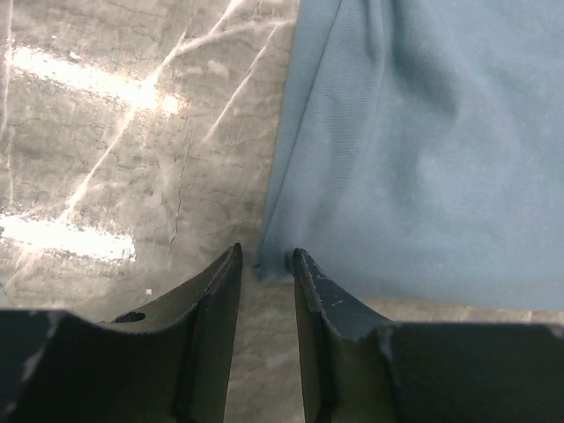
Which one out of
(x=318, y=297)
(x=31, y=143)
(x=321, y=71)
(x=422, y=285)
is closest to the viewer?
(x=318, y=297)

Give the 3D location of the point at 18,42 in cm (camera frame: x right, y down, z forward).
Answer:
(-9.3, -6.1, 12.2)

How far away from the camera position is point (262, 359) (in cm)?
16.5

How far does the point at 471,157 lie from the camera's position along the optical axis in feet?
0.56

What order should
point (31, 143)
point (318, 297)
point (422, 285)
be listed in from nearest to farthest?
1. point (318, 297)
2. point (31, 143)
3. point (422, 285)

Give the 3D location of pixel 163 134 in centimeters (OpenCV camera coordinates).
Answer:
(-4.8, -3.2, 14.0)

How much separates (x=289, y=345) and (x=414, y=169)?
0.340ft

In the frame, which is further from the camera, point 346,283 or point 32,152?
point 346,283

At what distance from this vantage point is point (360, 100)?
154mm

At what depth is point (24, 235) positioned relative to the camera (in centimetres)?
13.0

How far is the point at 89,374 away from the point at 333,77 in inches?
5.71

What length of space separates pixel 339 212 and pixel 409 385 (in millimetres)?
130

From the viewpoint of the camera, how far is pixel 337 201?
15.7 cm

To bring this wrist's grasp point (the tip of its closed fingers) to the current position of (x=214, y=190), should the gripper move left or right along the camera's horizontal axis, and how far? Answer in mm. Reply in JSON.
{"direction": "left", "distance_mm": 23}

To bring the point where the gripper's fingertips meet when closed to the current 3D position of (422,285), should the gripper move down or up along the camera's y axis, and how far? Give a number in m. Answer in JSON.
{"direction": "down", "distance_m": 0.019}

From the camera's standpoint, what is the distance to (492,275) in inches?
7.17

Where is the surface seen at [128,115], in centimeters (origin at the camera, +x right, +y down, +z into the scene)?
(-6.0, -3.9, 13.5)

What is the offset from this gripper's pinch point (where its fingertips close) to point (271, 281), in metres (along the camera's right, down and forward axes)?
(0.002, 0.014, 0.013)

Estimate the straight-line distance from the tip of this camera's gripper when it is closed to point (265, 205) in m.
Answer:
0.02

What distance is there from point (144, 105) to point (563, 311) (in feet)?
0.86

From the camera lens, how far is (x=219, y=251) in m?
0.15

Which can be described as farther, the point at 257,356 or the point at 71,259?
the point at 257,356

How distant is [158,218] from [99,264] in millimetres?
30

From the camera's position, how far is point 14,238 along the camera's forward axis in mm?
129

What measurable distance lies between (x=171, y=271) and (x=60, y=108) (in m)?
0.08

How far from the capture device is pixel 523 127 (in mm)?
176

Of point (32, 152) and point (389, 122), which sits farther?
point (389, 122)
